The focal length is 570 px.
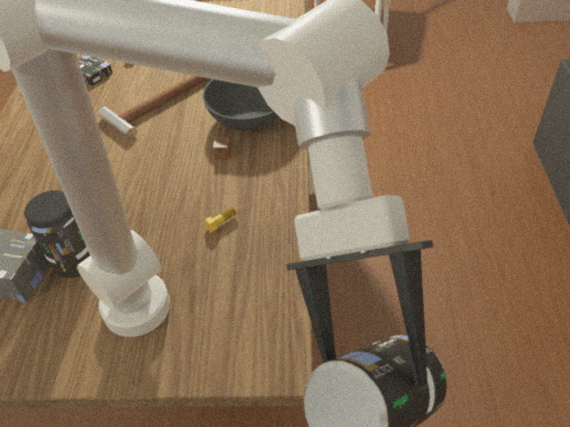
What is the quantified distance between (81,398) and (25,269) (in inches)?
9.46

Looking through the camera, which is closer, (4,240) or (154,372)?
(154,372)

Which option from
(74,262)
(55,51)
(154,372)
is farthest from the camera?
(74,262)

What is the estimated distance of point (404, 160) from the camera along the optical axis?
241.4cm

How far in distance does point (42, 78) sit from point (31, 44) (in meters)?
0.05

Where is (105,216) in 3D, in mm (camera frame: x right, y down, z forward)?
(-221, 4, 697)

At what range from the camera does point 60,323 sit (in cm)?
89.9

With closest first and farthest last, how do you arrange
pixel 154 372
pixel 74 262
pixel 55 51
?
pixel 55 51
pixel 154 372
pixel 74 262

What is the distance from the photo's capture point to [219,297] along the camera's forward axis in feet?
3.01

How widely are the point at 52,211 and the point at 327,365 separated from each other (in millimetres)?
605

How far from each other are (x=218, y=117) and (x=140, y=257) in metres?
0.43

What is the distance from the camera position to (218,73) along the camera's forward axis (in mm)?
481

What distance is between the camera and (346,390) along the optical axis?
41.3 cm

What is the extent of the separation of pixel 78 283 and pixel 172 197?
23.5cm

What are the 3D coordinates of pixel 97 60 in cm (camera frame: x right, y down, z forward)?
(-45.8, -37.5, 138.5)

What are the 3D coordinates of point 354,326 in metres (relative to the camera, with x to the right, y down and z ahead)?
(0.228, 0.373, 1.875)

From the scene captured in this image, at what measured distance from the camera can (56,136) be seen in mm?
585

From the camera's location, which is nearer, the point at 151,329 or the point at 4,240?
the point at 151,329

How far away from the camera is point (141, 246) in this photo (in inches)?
32.02

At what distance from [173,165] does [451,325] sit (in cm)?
115.0

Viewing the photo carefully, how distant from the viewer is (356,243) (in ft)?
1.47

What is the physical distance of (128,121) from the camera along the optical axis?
4.049 ft
